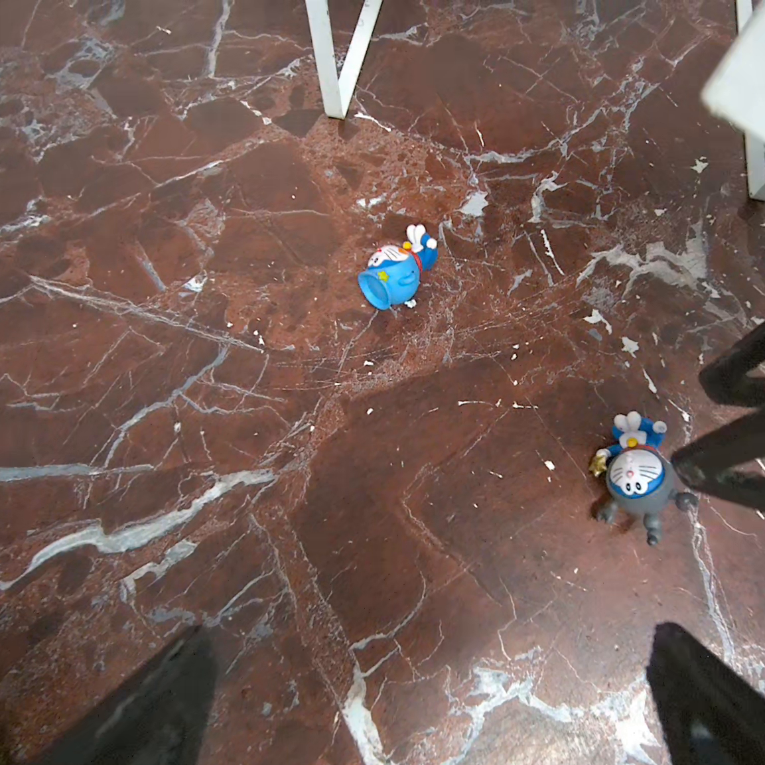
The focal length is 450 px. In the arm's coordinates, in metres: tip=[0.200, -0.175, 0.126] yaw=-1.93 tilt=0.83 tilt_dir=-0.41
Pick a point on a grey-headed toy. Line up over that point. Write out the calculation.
Grey-headed toy: at (635, 475)
Where the gripper would land: (412, 615)
Gap right in the image: about 0.102 m
Gap up in the image: about 0.055 m
Image right, in the arm's axes = (cos(yaw), sin(yaw)) = (cos(-1.93), sin(-1.93)) = (-0.352, -0.936)
Image up, in the arm's axes = (-sin(yaw), cos(yaw)) = (0.936, -0.352)
Move = gap right * image right + gap up * image up = 0.102 * (-0.352, -0.936) + 0.055 * (0.936, -0.352) = (0.016, -0.115) m
New position = tip + move = (0.200, -0.175) + (0.016, -0.115) = (0.216, -0.290) m
Length of the move = sqrt(0.016^2 + (-0.115)^2) = 0.116 m
Lined up to begin with (within 0.02 m)? 0.116 >= 0.02, so no
